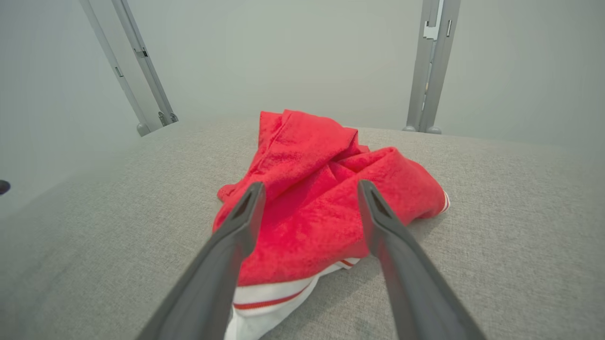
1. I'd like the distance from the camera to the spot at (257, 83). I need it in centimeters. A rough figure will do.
~80 centimeters
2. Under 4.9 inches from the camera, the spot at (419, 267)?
yes
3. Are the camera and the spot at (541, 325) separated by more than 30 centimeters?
no
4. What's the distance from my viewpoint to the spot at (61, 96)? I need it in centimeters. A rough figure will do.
~69 centimeters
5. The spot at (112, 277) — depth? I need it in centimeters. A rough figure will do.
~22 centimeters
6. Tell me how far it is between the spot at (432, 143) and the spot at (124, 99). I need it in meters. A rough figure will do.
~1.05 meters
